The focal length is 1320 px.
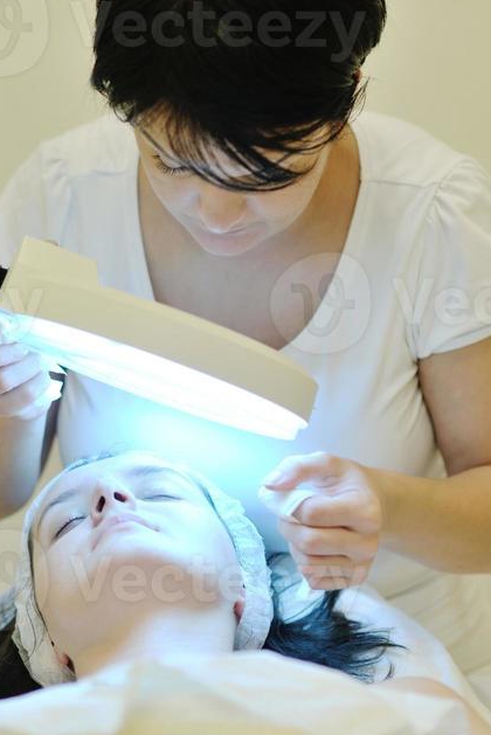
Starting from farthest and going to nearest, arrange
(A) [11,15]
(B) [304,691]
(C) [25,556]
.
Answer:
(A) [11,15], (C) [25,556], (B) [304,691]

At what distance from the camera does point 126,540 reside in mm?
1314

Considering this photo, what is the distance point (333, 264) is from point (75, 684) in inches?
22.6

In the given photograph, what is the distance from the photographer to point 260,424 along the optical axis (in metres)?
1.19

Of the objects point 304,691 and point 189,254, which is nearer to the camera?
point 304,691

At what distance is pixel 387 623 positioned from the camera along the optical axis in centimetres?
146

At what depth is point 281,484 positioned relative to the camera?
1.21 m

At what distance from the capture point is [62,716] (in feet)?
3.41

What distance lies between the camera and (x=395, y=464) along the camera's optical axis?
1504 mm

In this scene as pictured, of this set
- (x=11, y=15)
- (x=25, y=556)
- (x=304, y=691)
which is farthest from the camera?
(x=11, y=15)

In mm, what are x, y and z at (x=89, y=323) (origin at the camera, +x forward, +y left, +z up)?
(1000, 119, 34)

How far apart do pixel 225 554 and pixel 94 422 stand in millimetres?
260

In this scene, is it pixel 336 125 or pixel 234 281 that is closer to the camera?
pixel 336 125

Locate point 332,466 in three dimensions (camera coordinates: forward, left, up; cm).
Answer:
(122, -8, -9)

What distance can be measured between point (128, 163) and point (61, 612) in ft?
1.70

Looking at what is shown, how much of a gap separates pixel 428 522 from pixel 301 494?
0.66ft

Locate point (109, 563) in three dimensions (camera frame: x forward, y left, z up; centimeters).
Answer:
(131, 13, -19)

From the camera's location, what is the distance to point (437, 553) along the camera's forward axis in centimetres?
139

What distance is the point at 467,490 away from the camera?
1397 mm

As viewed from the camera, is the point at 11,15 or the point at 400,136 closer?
the point at 400,136

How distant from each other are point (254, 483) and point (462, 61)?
3.16ft

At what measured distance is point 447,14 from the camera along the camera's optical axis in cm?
216

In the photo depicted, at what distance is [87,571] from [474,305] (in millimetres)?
495
